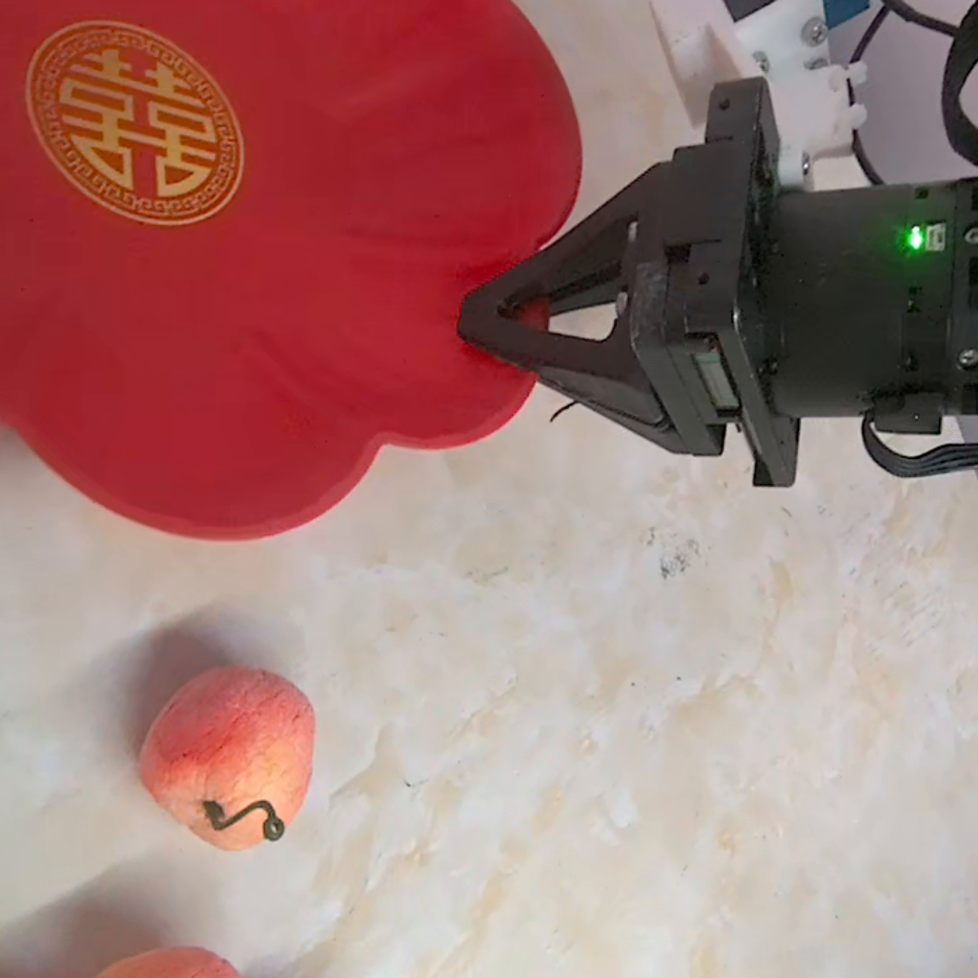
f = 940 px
Which vertical edge of the picture, right or left, is furthest from the red flower-shaped fruit bowl @ [85, 112]?

right

Suppose a robot drags the peach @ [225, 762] a little to the left. Relative to the image, is that toward the centre or away from the centre?

away from the centre

Which side of centre, left or right, is the only one the peach is absent from?

right

